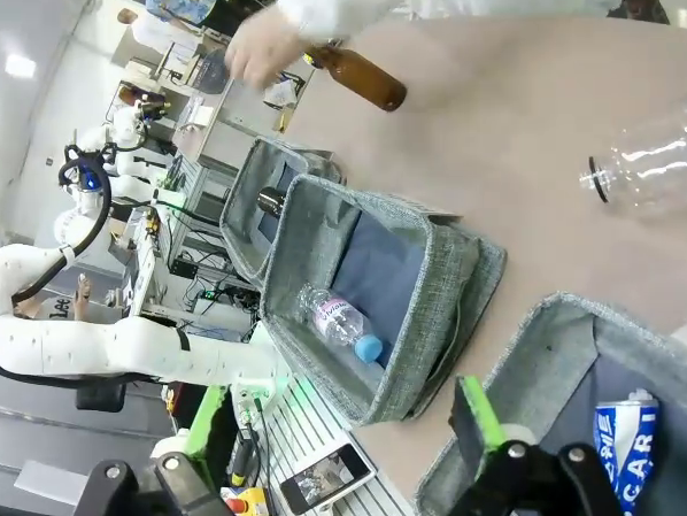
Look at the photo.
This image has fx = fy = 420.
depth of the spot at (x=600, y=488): 0.074 m
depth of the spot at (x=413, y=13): 0.666 m
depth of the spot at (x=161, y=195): 2.024 m
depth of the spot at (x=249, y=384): 0.899 m
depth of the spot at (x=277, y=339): 0.553 m
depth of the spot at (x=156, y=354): 0.784 m
